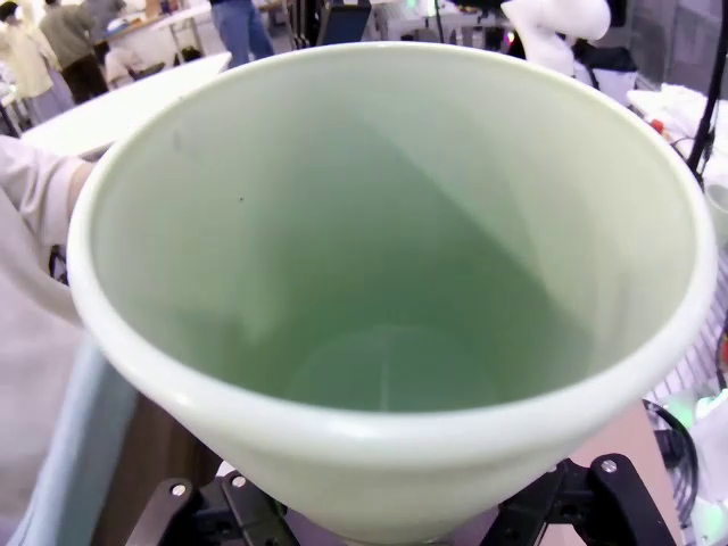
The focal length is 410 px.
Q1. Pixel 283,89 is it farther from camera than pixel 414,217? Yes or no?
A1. no

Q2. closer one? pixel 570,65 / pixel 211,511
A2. pixel 211,511

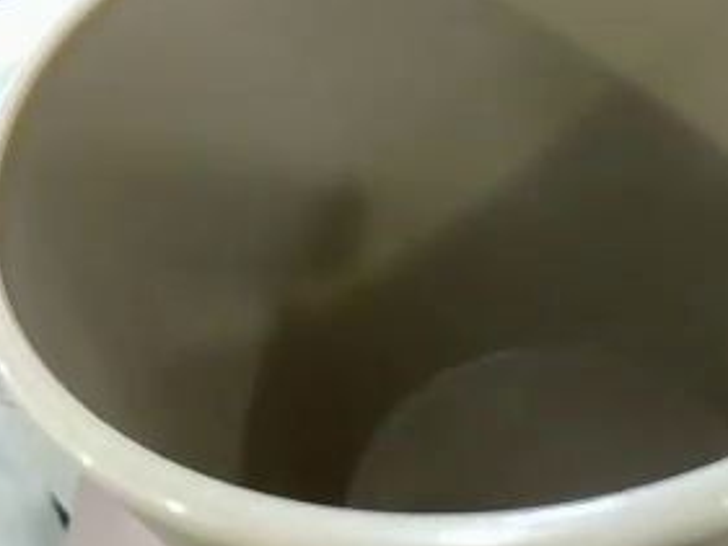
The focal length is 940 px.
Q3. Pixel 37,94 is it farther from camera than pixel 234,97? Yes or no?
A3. no

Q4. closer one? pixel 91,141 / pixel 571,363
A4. pixel 91,141

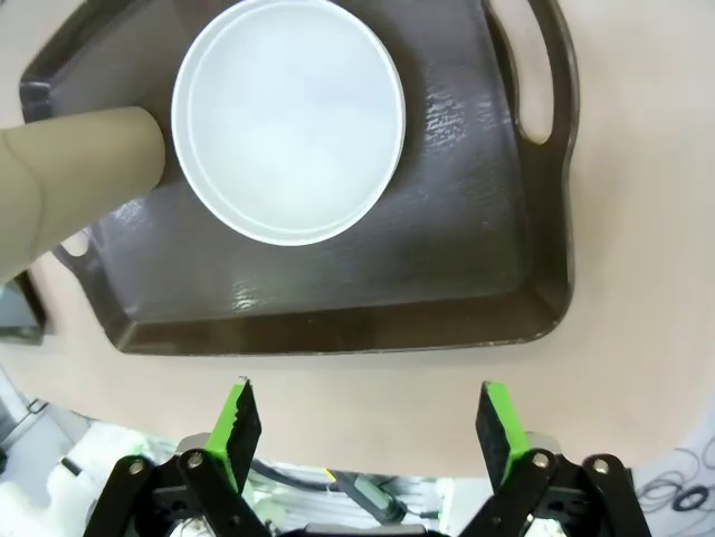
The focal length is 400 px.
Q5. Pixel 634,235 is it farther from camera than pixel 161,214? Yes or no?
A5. no

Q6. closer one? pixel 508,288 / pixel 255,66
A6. pixel 255,66

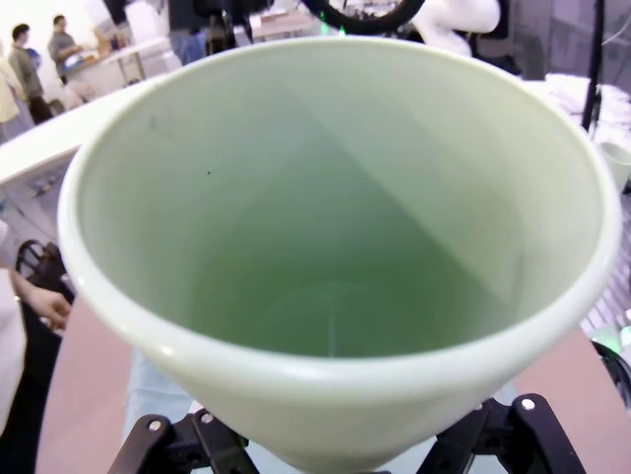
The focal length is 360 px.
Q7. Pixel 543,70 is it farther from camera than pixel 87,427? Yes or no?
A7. yes

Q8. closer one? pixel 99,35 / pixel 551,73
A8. pixel 551,73

